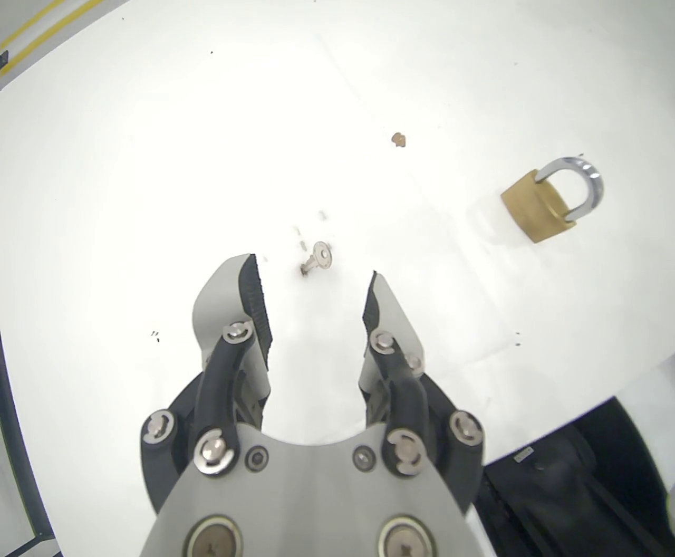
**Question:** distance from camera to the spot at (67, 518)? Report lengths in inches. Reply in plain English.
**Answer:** The distance between the lens and the spot at (67, 518) is 6.9 inches.

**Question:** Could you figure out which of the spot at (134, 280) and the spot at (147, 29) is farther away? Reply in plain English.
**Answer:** Of the spot at (134, 280) and the spot at (147, 29), the more remote from the camera is the spot at (147, 29).

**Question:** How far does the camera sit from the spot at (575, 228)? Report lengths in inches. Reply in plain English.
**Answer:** From the look of it, the spot at (575, 228) is 7.0 inches from the camera.

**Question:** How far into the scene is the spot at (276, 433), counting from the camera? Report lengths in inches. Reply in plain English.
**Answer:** The photo places the spot at (276, 433) at a depth of 6.8 inches.

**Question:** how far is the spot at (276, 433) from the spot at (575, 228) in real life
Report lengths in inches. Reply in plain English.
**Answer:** The spot at (575, 228) and the spot at (276, 433) are 10.5 inches apart.

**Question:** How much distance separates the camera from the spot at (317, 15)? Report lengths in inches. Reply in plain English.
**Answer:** Relative to the camera, the spot at (317, 15) sits at a depth of 9.0 inches.

